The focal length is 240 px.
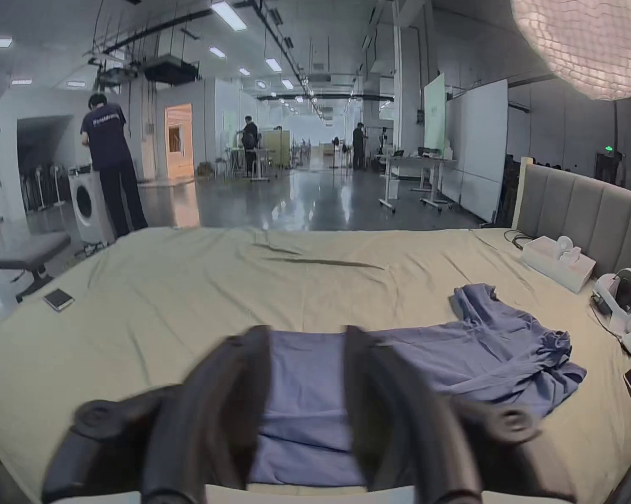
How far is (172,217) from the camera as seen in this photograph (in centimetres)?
302.4

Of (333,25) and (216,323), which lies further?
(333,25)

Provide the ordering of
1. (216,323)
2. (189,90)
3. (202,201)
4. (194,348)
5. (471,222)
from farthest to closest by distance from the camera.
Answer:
1. (189,90)
2. (202,201)
3. (471,222)
4. (216,323)
5. (194,348)

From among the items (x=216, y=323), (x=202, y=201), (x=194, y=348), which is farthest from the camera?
(x=202, y=201)

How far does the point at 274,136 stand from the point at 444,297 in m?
6.569

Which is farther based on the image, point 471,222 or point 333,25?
point 333,25

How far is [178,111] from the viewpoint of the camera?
5828mm

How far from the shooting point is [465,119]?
2.804 metres

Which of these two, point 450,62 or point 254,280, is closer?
point 254,280

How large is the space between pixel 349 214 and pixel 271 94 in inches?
226.09

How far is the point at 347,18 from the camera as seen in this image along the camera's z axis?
435.8 centimetres

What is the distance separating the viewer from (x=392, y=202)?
141.41 inches

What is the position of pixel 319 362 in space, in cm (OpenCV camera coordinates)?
(0.8, 19.9, 40.8)

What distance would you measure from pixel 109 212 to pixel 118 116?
0.939 meters

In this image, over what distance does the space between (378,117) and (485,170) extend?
180.43 inches

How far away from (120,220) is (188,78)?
5.971 metres

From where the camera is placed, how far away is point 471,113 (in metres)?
2.626

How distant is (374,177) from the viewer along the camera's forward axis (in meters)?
5.606

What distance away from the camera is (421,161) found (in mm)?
3018

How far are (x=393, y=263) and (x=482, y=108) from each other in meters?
3.130

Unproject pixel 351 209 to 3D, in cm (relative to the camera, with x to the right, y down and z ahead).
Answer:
(48.9, -57.5, 323.2)

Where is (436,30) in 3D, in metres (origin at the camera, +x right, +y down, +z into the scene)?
(3.339, -5.800, 4.044)

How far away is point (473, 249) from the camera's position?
828mm
